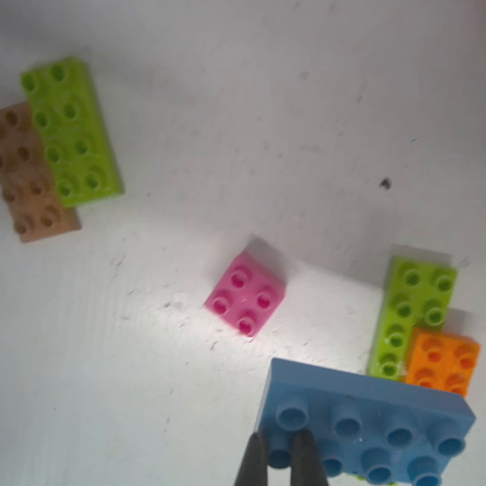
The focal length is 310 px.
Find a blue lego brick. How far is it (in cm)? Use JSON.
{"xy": [373, 425], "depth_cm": 8.8}
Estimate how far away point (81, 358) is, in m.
0.197
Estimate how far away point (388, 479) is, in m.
0.092
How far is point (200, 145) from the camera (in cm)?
15.9
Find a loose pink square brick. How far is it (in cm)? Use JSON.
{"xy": [245, 295], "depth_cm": 15.9}
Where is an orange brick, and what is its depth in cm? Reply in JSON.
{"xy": [443, 362], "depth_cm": 16.1}
